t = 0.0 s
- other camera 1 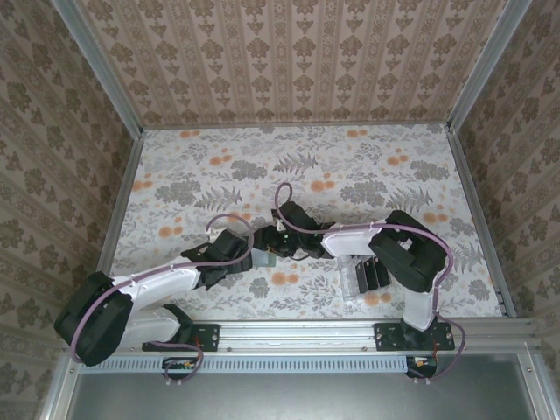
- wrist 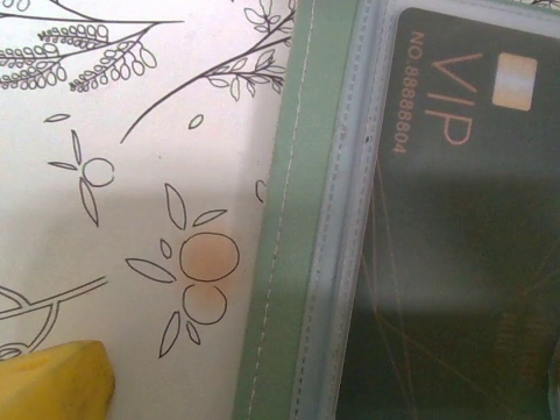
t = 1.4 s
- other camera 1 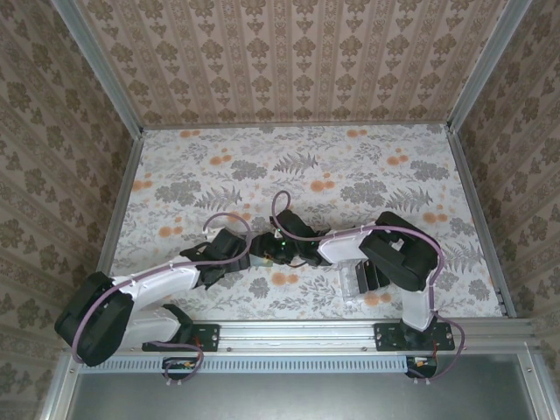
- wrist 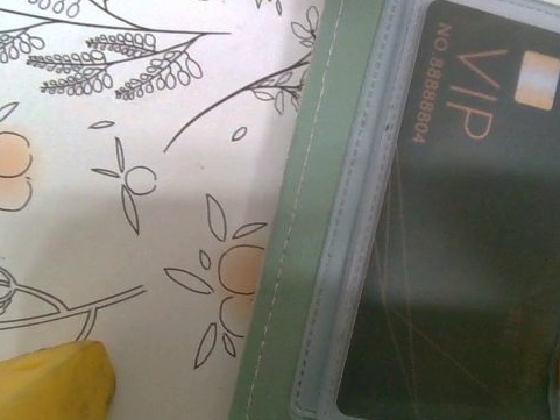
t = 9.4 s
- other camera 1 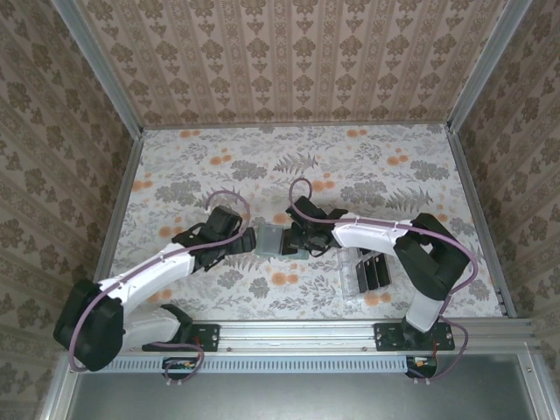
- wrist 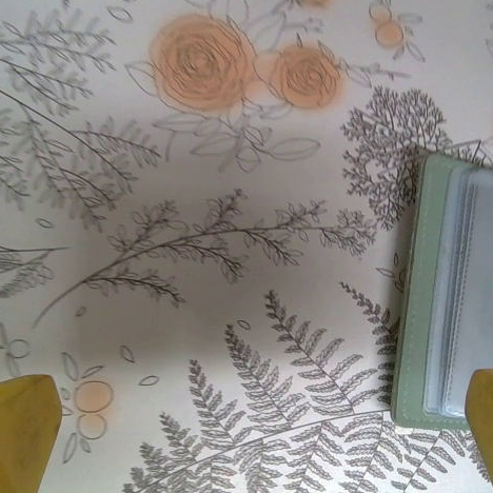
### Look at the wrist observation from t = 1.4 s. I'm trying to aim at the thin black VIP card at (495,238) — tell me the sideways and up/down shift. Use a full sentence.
Pointing the fingers straight at the thin black VIP card at (495,238) calls for a shift of 0.033 m right and 0.023 m up.

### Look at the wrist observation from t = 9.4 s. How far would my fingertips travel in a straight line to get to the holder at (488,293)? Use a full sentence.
The holder at (488,293) lies roughly 0.112 m from the fingertips.

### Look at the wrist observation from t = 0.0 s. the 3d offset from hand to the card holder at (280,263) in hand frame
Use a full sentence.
Relative to the gripper's fingertips, the card holder at (280,263) is positioned 0.011 m left, 0.019 m up and 0.006 m forward.

